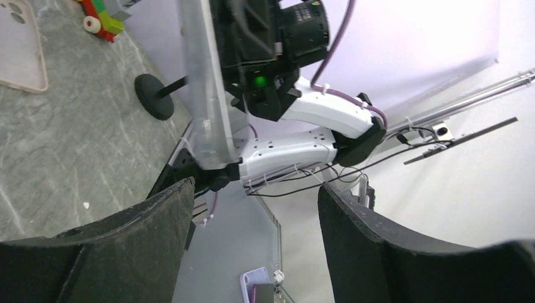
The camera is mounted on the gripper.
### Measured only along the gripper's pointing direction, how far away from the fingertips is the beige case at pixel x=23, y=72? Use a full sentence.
Along the tool axis, the beige case at pixel x=23, y=72 sits beyond the tool tip by 22.0 centimetres.

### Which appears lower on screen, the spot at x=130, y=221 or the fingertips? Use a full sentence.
In the photo, the spot at x=130, y=221 appears lower than the fingertips.

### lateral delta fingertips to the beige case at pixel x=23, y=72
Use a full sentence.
Taken left-right from the claw, the beige case at pixel x=23, y=72 is located 31.5 centimetres left.

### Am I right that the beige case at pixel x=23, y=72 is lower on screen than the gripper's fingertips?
No.

